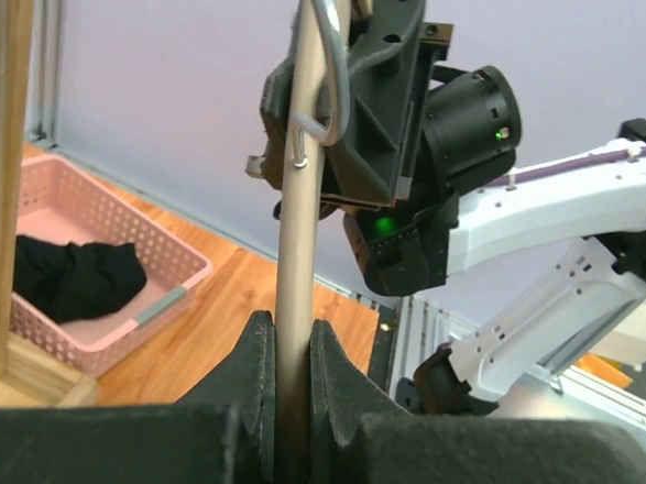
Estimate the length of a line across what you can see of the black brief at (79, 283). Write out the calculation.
True size ≈ 9.3 cm
Opposite edges: (77, 319), (82, 245)
Apparent size = sqrt((82 - 77)^2 + (319 - 245)^2) = 74 px
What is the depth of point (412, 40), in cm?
21.2
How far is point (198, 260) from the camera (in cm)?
61.5
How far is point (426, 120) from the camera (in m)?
0.28
